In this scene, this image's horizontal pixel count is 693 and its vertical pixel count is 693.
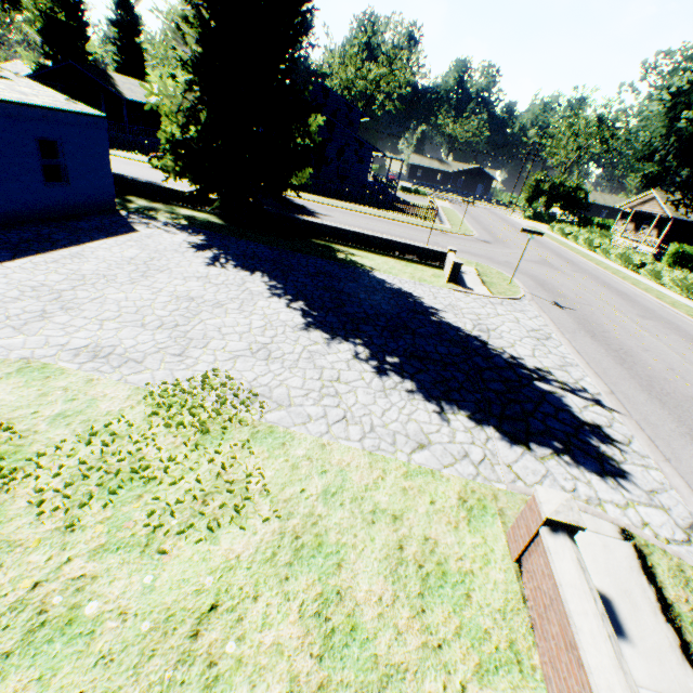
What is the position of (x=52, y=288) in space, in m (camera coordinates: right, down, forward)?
(-6.88, -1.36, 8.11)

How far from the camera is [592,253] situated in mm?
32562

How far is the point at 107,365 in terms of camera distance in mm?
6141

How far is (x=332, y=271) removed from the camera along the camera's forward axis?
43.6 ft

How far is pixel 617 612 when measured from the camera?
13.0ft

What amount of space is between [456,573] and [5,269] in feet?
37.9

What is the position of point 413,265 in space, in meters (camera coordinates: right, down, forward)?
(3.14, -3.81, 16.34)

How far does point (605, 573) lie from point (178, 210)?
19.6 metres

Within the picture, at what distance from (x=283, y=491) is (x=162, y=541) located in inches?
57.1

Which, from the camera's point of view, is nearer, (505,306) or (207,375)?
(207,375)

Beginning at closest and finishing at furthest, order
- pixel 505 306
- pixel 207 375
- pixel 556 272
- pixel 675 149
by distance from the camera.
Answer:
pixel 207 375 < pixel 505 306 < pixel 556 272 < pixel 675 149

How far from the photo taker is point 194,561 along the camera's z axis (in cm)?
369

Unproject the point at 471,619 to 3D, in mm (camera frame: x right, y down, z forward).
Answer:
(1337, 2924, 3705)

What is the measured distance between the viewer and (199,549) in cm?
380

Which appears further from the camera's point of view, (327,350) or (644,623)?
(327,350)

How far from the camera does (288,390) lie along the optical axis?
649 cm

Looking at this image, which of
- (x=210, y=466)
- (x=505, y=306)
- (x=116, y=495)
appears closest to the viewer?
(x=116, y=495)

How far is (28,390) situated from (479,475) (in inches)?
280

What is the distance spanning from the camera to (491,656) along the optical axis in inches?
136

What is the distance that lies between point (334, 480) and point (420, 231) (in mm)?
23874

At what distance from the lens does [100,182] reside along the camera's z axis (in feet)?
46.3

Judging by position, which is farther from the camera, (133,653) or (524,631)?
(524,631)

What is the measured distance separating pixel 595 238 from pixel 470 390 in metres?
36.4
